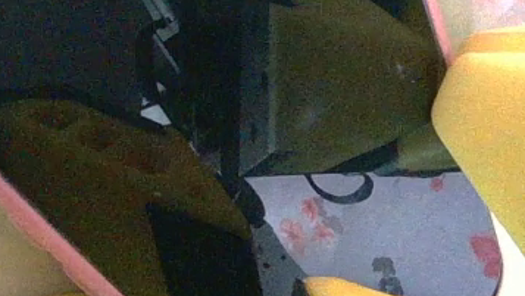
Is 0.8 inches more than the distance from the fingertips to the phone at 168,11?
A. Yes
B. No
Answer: B. No
